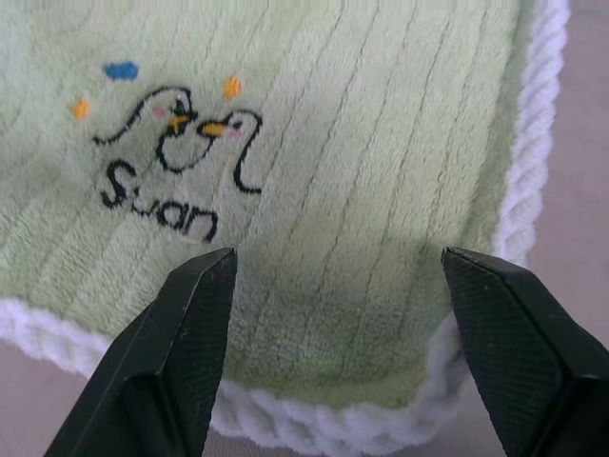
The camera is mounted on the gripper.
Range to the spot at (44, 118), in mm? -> Looks like 117 millimetres.
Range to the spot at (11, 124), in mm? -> Looks like 117 millimetres.
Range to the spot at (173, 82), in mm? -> Looks like 123 millimetres.
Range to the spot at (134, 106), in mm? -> Looks like 119 millimetres.
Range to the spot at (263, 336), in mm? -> Looks like 96 millimetres.
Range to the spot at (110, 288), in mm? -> Looks like 98 millimetres.
